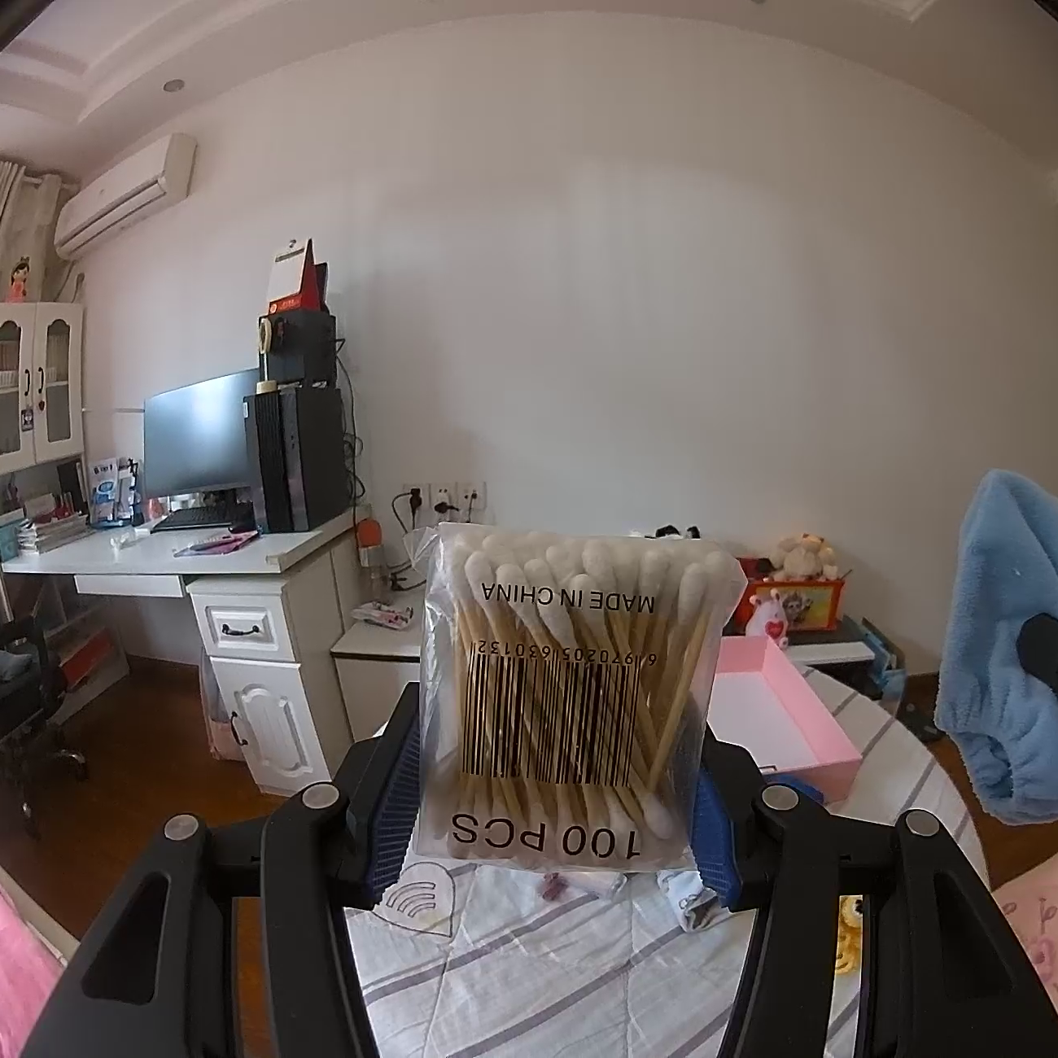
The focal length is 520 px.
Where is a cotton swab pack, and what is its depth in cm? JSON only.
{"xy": [568, 655], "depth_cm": 8.8}
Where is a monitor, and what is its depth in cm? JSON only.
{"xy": [193, 424], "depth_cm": 184.0}
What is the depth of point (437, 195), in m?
1.58
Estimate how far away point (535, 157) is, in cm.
150.1
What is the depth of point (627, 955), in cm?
25.2
